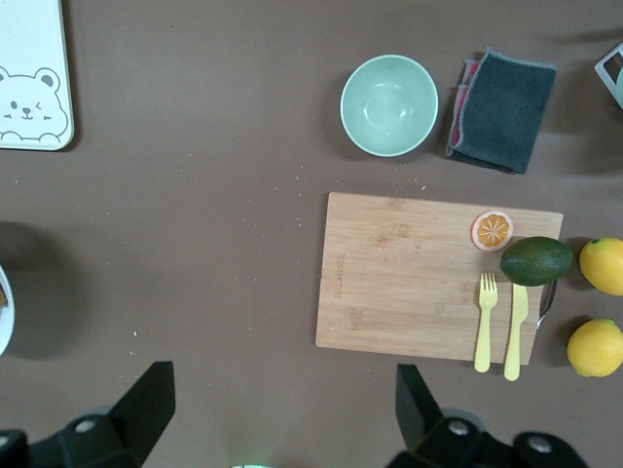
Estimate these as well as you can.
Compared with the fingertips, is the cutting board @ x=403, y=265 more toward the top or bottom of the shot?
top

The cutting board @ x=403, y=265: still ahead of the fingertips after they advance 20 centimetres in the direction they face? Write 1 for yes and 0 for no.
1

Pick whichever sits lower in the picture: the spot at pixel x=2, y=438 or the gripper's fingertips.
the spot at pixel x=2, y=438

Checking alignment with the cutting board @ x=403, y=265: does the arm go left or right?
right

